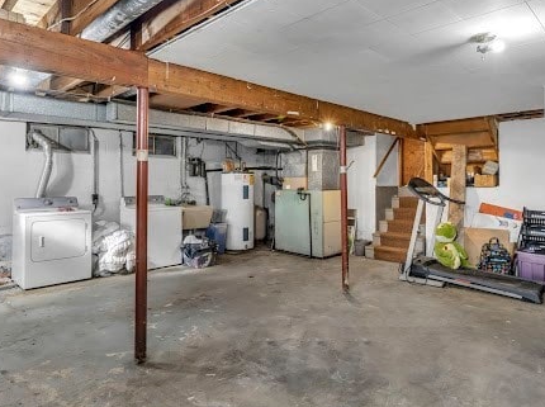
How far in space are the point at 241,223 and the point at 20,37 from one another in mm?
5056

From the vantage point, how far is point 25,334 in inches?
133

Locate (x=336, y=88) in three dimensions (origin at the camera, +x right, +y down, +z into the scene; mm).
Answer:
(683, -1205, 3847)

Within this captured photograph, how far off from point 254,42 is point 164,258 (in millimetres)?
4153

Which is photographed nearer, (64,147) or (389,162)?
(64,147)

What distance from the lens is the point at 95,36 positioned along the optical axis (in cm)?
258

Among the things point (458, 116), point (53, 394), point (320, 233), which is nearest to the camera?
point (53, 394)

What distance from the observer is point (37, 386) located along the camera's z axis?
251cm

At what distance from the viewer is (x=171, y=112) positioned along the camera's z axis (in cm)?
521

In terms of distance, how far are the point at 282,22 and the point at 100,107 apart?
3.28 meters

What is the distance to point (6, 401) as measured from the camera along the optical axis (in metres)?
2.35

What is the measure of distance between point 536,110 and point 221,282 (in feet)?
15.9

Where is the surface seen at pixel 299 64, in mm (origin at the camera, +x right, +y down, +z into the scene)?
(240, -1163, 3099)

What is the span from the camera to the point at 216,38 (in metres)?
2.62

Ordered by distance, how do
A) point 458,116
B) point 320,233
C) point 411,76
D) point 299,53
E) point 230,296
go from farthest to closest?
point 320,233 → point 458,116 → point 230,296 → point 411,76 → point 299,53

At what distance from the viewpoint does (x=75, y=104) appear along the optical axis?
181 inches

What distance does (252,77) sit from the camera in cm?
354

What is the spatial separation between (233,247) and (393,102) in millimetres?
4042

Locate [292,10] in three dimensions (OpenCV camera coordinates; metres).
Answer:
(0.12, -1.11, 2.16)

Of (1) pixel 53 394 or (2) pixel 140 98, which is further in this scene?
(2) pixel 140 98

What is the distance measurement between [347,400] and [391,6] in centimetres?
232

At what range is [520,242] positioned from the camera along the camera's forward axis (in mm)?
4760

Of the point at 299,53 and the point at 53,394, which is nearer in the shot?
the point at 53,394
